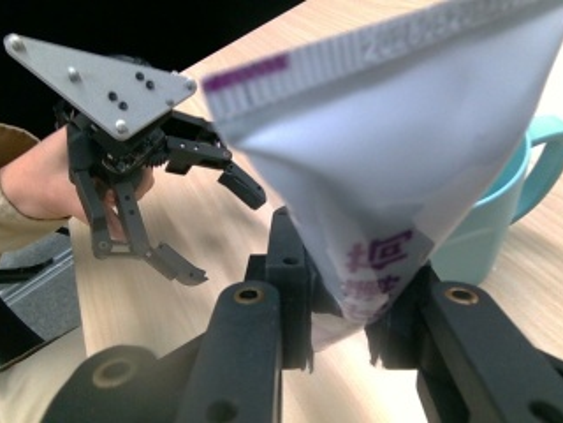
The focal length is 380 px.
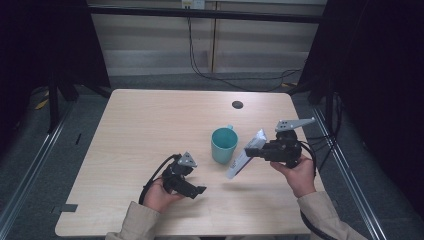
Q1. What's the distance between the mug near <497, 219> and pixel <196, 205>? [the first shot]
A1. Around 275 mm.

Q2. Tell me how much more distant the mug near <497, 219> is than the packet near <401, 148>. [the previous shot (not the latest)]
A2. It's 127 mm farther away.

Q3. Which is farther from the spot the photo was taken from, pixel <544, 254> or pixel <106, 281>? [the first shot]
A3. Pixel <106, 281> lies farther out.

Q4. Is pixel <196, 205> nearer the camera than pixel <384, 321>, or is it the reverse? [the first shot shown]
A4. It looks like pixel <384, 321> is nearer.

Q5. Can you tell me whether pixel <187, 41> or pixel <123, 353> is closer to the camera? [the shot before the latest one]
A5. Pixel <123, 353> is closest.

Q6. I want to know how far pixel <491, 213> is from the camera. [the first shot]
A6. It's 168 mm away.

